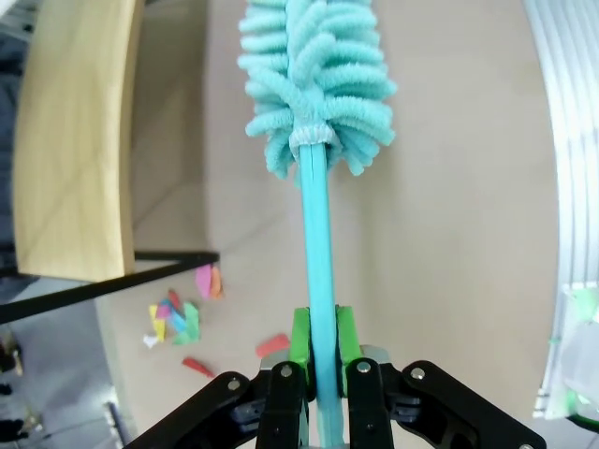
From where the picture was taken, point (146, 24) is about 0.415 m away.
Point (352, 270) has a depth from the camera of 0.363 m.
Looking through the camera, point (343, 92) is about 0.117 m away.
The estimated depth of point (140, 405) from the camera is 0.460 m.
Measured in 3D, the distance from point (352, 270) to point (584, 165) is 0.421 m.
